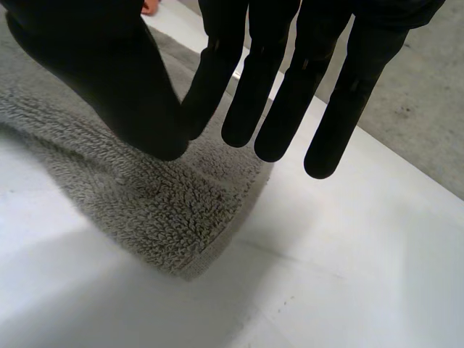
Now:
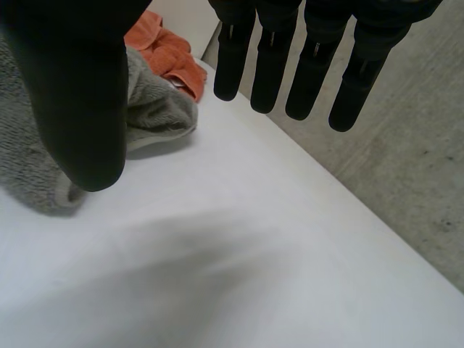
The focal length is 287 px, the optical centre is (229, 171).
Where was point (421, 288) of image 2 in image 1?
[383, 163]
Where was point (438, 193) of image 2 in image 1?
[397, 82]
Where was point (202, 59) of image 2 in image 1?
out of view
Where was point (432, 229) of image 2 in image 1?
[394, 118]
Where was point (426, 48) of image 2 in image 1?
out of view
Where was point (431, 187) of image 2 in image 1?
[391, 77]
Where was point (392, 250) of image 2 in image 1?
[357, 138]
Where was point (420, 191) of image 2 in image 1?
[381, 84]
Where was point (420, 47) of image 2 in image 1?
out of view
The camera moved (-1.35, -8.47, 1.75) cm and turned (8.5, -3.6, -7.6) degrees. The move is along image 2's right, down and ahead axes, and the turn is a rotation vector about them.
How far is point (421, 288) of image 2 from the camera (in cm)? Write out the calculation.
Same point in image 1: (383, 163)
Lens distortion: small
Corrected for the turn = (383, 163) rotated by (-8.5, 3.6, 7.6) degrees = (406, 229)
Disparity in y = 229 - 288 = -59 px
Pixels from centre = 229 - 171 = 58 px
Depth = (focal length * move down - pixels from centre * move ahead) / disparity = (287 * (-8.47) - 58 * 1.75) / (-59) = (-2430.89 - 101.5) / (-59) = -2532.39 / (-59) = 42.9 cm
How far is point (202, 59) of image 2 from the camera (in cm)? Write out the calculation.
Same point in image 1: out of view, so can't triangulate
Depth by eye ≈ 91.4 cm
